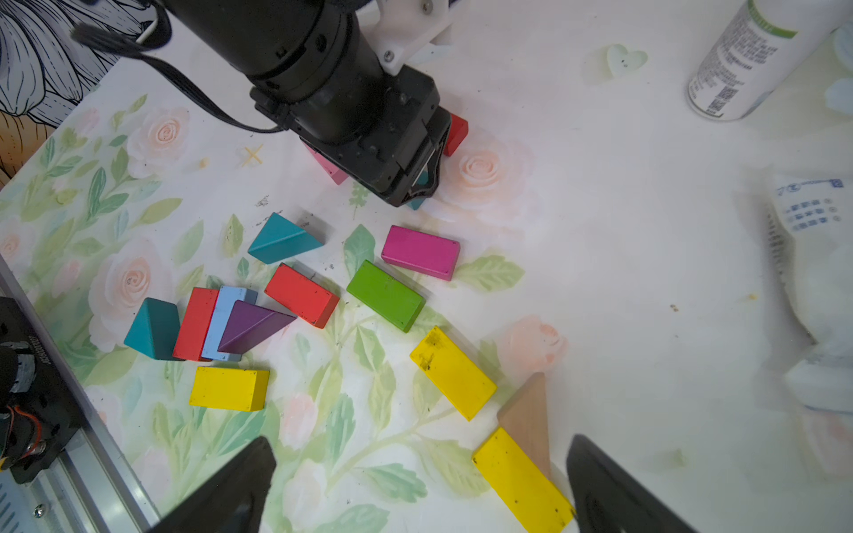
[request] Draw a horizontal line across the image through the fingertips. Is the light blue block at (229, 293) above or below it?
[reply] above
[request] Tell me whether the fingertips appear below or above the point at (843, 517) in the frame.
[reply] above
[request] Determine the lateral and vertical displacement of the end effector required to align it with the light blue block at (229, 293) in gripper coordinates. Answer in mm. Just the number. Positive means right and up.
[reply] -170, -42
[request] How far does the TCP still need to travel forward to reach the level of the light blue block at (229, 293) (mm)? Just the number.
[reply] 168
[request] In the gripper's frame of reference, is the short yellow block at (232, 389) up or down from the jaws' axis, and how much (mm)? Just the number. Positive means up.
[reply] -96
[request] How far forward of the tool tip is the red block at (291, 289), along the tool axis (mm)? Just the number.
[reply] 160
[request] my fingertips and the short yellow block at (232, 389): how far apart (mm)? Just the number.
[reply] 214
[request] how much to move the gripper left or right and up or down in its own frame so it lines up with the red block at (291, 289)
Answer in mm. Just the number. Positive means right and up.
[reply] -110, -34
